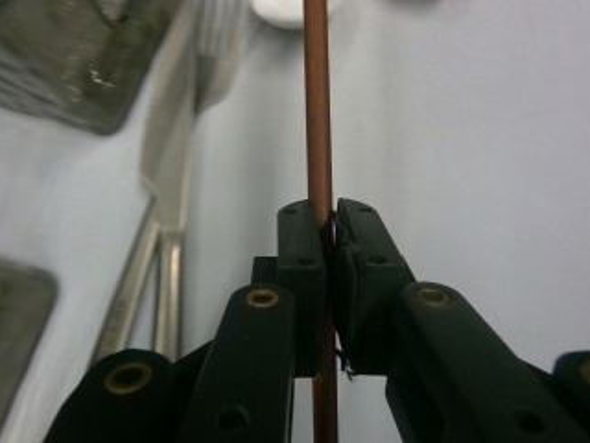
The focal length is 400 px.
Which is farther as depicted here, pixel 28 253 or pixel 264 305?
pixel 28 253

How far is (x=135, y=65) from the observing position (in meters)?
0.181

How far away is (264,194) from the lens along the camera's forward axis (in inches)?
6.80

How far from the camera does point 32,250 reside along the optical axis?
173mm

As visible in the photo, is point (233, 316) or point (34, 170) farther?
point (34, 170)

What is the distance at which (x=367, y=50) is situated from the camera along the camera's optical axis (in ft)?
0.623

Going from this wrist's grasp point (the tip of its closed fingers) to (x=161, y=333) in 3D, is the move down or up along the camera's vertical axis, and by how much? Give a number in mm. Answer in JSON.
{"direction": "down", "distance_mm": 36}

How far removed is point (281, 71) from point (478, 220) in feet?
0.363

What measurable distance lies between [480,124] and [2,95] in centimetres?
21.1

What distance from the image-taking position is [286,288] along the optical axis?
0.077 meters

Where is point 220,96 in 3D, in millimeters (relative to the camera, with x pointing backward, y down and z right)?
(-187, -58, -35)

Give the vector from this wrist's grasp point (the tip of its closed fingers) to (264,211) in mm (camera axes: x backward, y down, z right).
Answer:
(-57, -12, -20)

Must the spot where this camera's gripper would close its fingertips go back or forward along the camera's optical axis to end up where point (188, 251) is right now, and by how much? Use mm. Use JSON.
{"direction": "forward", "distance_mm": 54}

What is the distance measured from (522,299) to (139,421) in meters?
0.150

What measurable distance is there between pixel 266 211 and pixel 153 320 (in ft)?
0.207

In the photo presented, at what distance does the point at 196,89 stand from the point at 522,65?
0.149 m

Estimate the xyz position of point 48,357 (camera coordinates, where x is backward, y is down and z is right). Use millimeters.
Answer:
(-159, 55, -100)

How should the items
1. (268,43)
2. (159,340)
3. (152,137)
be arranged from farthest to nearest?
(268,43), (152,137), (159,340)

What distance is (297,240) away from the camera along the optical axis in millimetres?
90

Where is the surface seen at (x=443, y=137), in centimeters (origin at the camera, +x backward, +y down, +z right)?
(-17.5, -3.6, 6.4)

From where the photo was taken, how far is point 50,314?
163mm

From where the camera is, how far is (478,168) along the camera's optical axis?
0.560ft

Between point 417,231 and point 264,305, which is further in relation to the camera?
point 417,231

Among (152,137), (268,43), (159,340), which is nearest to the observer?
(159,340)

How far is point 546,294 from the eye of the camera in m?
0.155

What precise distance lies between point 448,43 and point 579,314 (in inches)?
5.07

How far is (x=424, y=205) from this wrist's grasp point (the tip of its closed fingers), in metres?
0.073
